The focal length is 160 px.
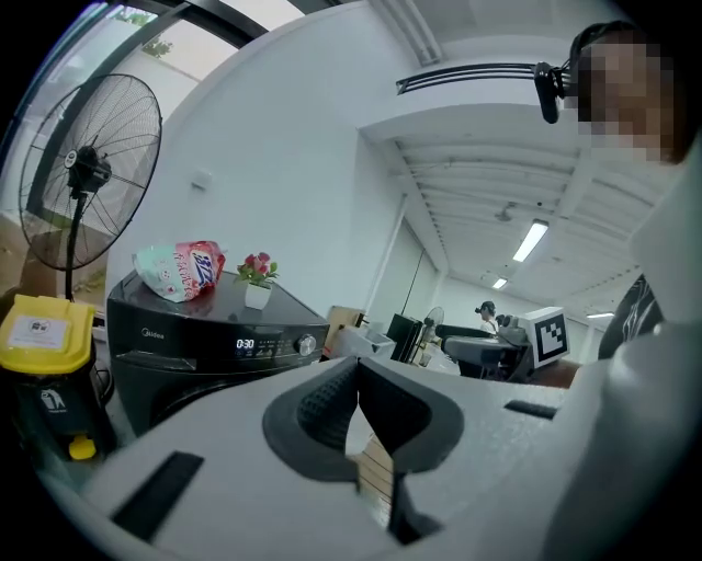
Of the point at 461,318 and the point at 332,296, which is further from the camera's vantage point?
the point at 461,318

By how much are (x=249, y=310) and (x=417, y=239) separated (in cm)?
332.2

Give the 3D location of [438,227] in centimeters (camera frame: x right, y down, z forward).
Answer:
(174.5, -104.4, 312.7)

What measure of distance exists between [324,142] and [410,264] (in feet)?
8.609

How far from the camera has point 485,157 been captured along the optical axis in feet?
3.984

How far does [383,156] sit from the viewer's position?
164.2 centimetres

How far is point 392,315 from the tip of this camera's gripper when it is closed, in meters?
3.145

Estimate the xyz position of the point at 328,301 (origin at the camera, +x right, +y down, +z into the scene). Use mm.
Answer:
(-252, 242, 1625)

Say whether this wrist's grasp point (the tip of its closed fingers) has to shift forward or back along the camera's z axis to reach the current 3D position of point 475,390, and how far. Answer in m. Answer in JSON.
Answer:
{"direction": "back", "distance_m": 0.056}

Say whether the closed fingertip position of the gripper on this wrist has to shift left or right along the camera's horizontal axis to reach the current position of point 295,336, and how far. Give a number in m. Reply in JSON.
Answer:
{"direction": "left", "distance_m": 0.175}

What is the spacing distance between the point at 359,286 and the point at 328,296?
0.470 m

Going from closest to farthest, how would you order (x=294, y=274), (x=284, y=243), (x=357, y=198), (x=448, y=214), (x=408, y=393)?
(x=408, y=393) → (x=284, y=243) → (x=294, y=274) → (x=357, y=198) → (x=448, y=214)

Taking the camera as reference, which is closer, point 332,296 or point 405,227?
point 332,296

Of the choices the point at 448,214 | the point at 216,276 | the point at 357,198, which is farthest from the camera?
the point at 448,214

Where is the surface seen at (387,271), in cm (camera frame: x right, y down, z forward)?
(52.5, -10.1, 251.8)

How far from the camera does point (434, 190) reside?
83.90 inches

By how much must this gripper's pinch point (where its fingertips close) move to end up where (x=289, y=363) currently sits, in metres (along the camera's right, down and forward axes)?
(-0.200, 0.202, 0.331)

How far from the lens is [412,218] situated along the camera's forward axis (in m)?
2.694

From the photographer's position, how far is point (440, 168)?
5.507 feet

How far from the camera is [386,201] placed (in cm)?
193.0

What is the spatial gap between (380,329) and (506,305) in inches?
170.99

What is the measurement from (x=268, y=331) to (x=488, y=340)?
446mm

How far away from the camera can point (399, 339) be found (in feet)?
8.158

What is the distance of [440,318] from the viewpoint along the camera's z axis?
11.067ft

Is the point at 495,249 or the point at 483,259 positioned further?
the point at 483,259

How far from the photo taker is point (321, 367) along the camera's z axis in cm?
9.1

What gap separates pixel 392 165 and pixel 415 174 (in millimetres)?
412
